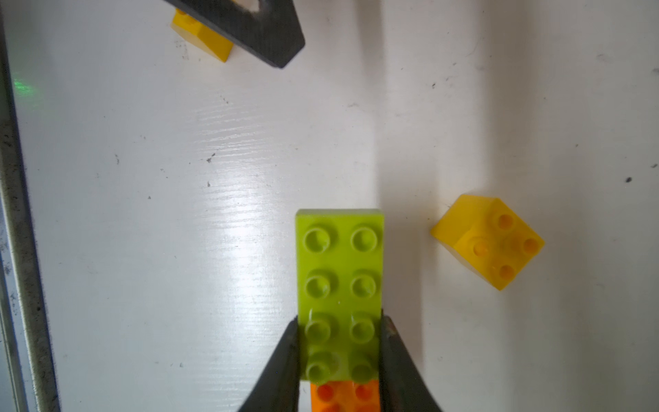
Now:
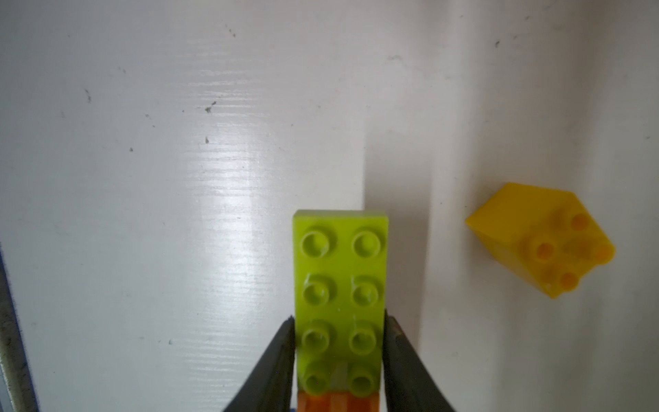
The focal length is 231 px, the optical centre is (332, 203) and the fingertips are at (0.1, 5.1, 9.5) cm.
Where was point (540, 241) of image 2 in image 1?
[481, 240]
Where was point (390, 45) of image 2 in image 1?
[348, 95]
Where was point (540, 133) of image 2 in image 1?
[482, 151]
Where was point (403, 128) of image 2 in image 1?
[366, 159]
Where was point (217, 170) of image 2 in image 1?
[217, 207]
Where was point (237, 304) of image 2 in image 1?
[238, 324]
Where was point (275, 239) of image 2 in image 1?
[268, 262]
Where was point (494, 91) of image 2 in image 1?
[437, 122]
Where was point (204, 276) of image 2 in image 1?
[209, 300]
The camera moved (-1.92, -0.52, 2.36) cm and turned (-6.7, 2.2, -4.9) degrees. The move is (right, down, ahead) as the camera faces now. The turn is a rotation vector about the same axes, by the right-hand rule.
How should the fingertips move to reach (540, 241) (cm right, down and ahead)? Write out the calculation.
In image 1: (481, 240)
Lens distortion: small
Without the rotation = (481, 240) rotated by (6.7, -2.2, 4.9) degrees = (464, 224)
Parallax in x = 464 - 540 = -76 px
Pixels from centre = 464 - 332 = 132 px
Depth = (focal length * move right - pixels from centre * move ahead) / parallax = (231 * (-1.92) - 132 * 2.36) / (-76) = (-443.52 - 311.52) / (-76) = -755.04 / (-76) = 9.9 cm
Right of the camera = (x - centre x) * depth / focal length = (540 - 332) * 9.9 / 231 = 8.9 cm
Down from the camera = (y - centre y) * depth / focal length = (241 - 203) * 9.9 / 231 = 1.6 cm
From the fingertips = (right, down, depth) - fingertips = (8.9, 1.6, 9.9) - (0.1, 5.1, 9.5) = (8.8, -3.5, 0.4) cm
Would the fingertips close on that exact spot? no
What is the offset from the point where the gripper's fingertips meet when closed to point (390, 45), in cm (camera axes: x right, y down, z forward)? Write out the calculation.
In image 1: (348, 95)
Lens distortion: small
Without the rotation = (348, 95) rotated by (6.7, -2.2, 4.9) degrees = (351, 62)
Parallax in x = 351 - 390 = -39 px
Pixels from centre = 351 - 332 = 19 px
Depth = (focal length * move right - pixels from centre * move ahead) / parallax = (231 * (-1.92) - 19 * 2.36) / (-39) = (-443.52 - 44.84) / (-39) = -488.36 / (-39) = 12.5 cm
Right of the camera: about 3.1 cm
Down from the camera: about -8.0 cm
From the fingertips = (right, down, depth) - fingertips = (3.1, -8.0, 12.5) - (0.1, 5.1, 9.5) = (3.0, -13.1, 3.0) cm
Would the fingertips close on that exact spot? no
